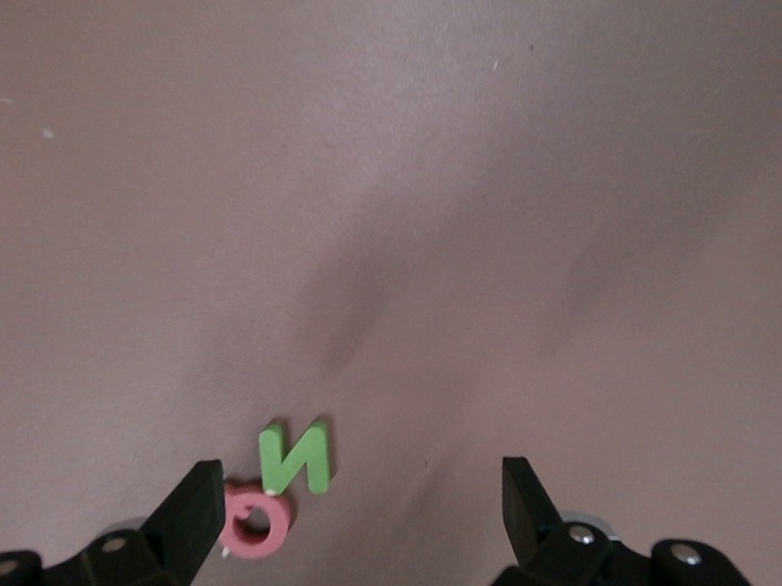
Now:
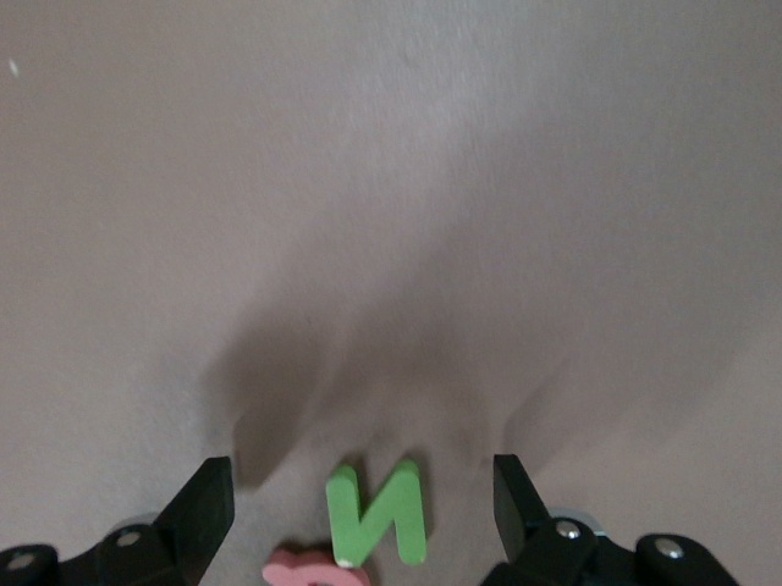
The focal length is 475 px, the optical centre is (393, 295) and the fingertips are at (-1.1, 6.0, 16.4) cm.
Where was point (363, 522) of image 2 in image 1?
[284, 463]
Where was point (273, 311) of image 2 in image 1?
[226, 313]
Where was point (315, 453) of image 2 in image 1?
[253, 415]
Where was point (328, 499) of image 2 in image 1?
[260, 447]
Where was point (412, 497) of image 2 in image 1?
[319, 446]
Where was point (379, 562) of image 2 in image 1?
[294, 491]
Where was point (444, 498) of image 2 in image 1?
[344, 449]
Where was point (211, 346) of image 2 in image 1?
[181, 335]
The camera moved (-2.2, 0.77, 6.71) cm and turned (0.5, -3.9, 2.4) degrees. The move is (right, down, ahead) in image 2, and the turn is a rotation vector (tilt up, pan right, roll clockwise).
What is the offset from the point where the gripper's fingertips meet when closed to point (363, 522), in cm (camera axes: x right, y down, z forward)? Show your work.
In image 1: (284, 463)
Lens distortion: small
With the camera's turn undone = (284, 463) rotated by (-0.5, 3.9, -2.4) degrees = (324, 469)
Parallax in y = 469 - 522 = -53 px
Pixels from centre = 469 - 295 = 174 px
Depth = (focal length * move down - pixels from centre * move ahead) / parallax = (475 * 0.77 - 174 * 6.71) / (-53) = (365.75 - 1167.54) / (-53) = -801.79 / (-53) = 15.1 cm
Right of the camera = (x - centre x) * depth / focal length = (363 - 393) * 15.1 / 475 = -1.0 cm
Down from the camera = (y - centre y) * depth / focal length = (522 - 295) * 15.1 / 475 = 7.2 cm
Offset = (right, down, depth) - fingertips = (-1.0, 7.2, 15.1) - (-1.1, 6.0, 16.4) = (0.1, 1.2, -1.3) cm
If I closed now, would that point be between the fingertips? maybe
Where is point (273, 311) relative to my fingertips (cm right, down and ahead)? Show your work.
In image 1: (226, 313)
Lens distortion: small
With the camera's turn undone = (226, 313) rotated by (-0.5, 3.9, -2.4) degrees = (262, 323)
Parallax in y = 323 - 311 = 12 px
Pixels from centre = 323 - 295 = 28 px
Depth = (focal length * move down - pixels from centre * move ahead) / parallax = (475 * 0.77 - 28 * 6.71) / 12 = (365.75 - 187.88) / 12 = 177.87 / 12 = 14.8 cm
Right of the camera = (x - centre x) * depth / focal length = (273 - 393) * 14.8 / 475 = -3.7 cm
Down from the camera = (y - centre y) * depth / focal length = (311 - 295) * 14.8 / 475 = 0.5 cm
Offset = (right, down, depth) - fingertips = (-3.7, 0.5, 14.8) - (-1.1, 6.0, 16.4) = (-2.6, -5.5, -1.6) cm
If I closed now, would that point be between the fingertips? no
